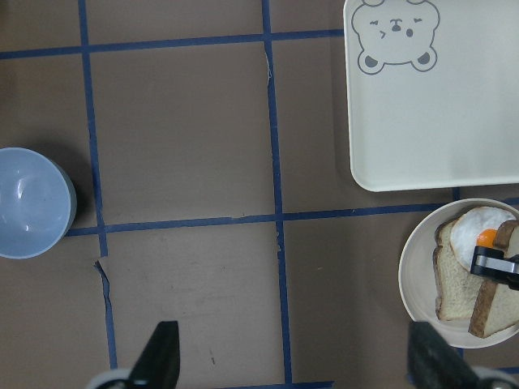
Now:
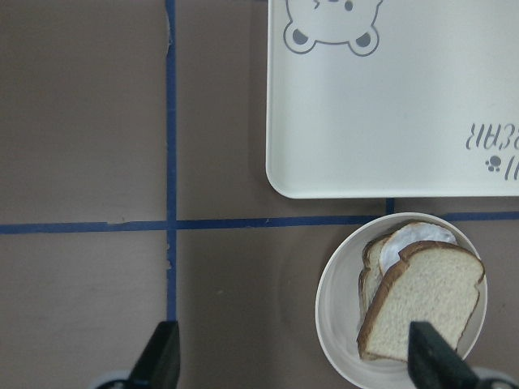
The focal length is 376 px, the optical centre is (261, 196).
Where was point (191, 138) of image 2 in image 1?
[291, 149]
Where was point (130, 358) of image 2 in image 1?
[253, 321]
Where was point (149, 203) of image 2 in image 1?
[261, 201]
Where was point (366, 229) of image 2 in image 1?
[436, 214]
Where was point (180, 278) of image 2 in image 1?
[287, 258]
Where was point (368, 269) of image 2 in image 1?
[441, 247]
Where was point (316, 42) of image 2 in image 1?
[385, 64]
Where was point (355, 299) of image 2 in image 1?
[431, 271]
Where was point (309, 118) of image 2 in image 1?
[383, 126]
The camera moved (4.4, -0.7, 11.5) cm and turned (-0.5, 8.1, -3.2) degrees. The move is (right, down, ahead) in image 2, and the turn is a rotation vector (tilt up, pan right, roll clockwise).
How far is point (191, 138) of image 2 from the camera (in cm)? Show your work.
Match in image 1: (291, 149)
Lens distortion: small
Corrected for the turn = (291, 149) rotated by (0.5, -8.1, 3.2) degrees = (240, 146)
Shift in x = 240 - 191 = 49 px
Pixels from centre = 240 - 261 = -21 px
Depth = (focal length × move right - pixels from centre × move ahead) / shift = (376 × 4.4 - (-21) × 11.5) / 49 = (1654.4 - (-241.5)) / 49 = 1895.9 / 49 = 38.7 cm
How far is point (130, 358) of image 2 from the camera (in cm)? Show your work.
Match in image 1: (253, 321)
Lens distortion: small
Corrected for the turn = (253, 321) rotated by (0.5, -8.1, 3.2) degrees = (192, 317)
Shift in x = 192 - 130 = 62 px
Pixels from centre = 192 - 261 = -69 px
Depth = (focal length × move right - pixels from centre × move ahead) / shift = (376 × 4.4 - (-69) × 11.5) / 62 = (1654.4 - (-793.5)) / 62 = 2447.9 / 62 = 39.5 cm
